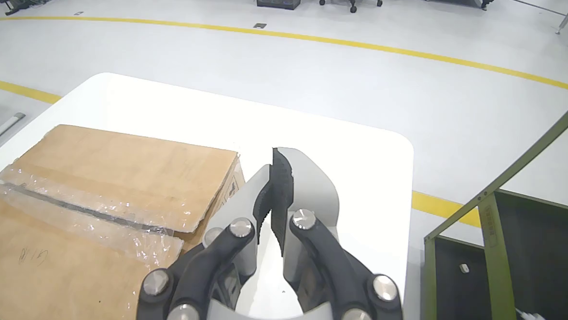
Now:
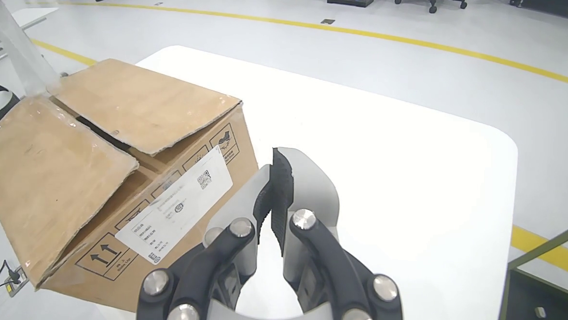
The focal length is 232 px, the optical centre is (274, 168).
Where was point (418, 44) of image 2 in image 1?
[345, 43]
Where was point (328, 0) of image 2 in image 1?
[258, 3]
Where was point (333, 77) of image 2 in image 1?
[271, 81]
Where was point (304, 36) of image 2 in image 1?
[238, 42]
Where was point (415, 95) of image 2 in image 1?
[346, 93]
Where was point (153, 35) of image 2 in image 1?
[74, 49]
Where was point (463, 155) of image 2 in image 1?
[371, 159]
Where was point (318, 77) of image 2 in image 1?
[257, 82]
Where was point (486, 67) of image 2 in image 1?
[403, 60]
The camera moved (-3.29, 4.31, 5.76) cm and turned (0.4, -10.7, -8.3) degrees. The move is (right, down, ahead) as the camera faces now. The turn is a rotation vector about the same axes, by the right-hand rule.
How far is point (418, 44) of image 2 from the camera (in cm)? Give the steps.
Same point in image 1: (345, 43)
Lens distortion: too large to triangulate
Estimated depth ≈ 174.3 cm
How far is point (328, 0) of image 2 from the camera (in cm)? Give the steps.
Same point in image 1: (258, 3)
Lens distortion: too large to triangulate
Estimated depth ≈ 244.5 cm
